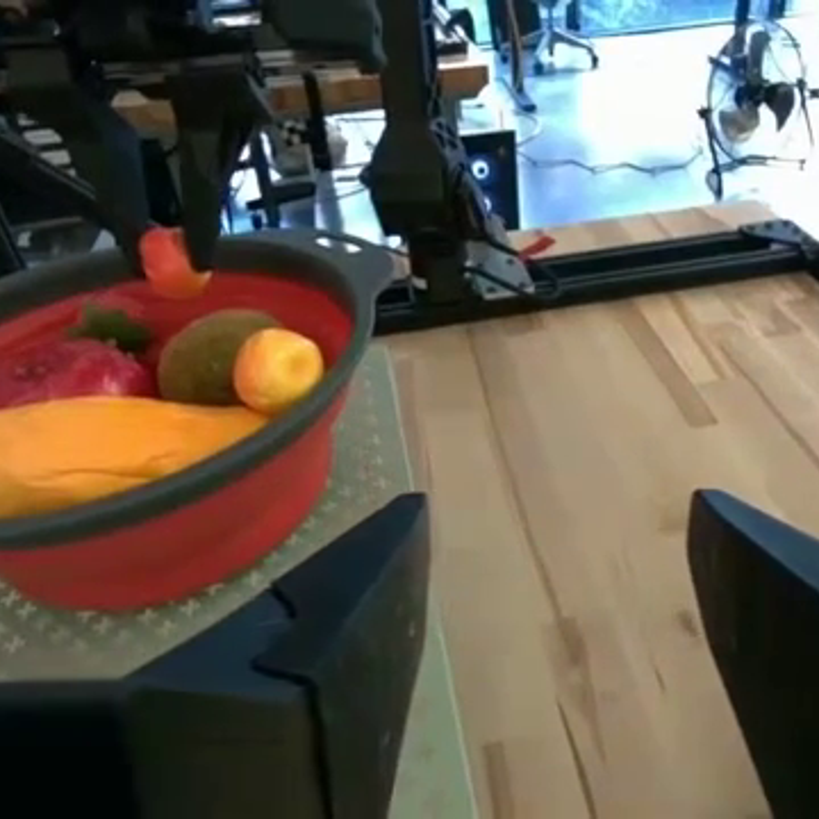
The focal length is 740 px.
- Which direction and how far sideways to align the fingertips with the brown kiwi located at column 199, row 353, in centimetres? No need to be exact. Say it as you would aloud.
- left by thirteen centimetres
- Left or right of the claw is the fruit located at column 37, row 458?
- left
